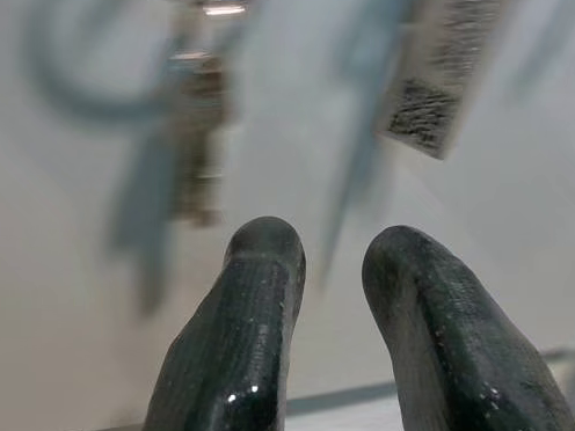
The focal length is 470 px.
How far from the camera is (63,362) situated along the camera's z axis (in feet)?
0.417

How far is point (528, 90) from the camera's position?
0.441ft

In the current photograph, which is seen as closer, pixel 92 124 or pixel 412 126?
pixel 92 124

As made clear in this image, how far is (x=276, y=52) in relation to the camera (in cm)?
11.0

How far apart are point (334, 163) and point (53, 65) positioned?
0.229 feet

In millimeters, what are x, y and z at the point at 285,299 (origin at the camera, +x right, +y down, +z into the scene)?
(0, 13, 74)

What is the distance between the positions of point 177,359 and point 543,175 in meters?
0.134

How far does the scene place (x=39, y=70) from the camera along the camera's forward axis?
0.323ft

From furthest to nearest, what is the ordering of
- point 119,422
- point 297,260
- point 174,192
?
1. point 119,422
2. point 174,192
3. point 297,260

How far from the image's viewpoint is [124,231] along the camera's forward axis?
117 millimetres

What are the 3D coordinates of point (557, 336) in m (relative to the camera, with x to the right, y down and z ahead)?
(0.111, 0.050, 0.192)

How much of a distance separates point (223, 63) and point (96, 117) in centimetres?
3.1

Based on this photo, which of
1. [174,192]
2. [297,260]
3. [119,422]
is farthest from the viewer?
[119,422]

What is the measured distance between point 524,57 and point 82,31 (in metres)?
0.113

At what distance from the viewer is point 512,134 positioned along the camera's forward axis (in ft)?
0.457

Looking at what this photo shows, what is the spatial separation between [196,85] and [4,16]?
3.9 cm

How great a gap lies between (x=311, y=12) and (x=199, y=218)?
5.7 centimetres

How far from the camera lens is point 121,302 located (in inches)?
4.92

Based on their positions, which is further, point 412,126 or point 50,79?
point 412,126

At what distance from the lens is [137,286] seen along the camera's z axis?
124mm

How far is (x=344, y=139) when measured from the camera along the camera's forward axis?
0.409 feet

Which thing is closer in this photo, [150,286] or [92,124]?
[92,124]

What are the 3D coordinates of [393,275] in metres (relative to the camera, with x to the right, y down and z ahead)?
(0.020, 0.011, 0.087)
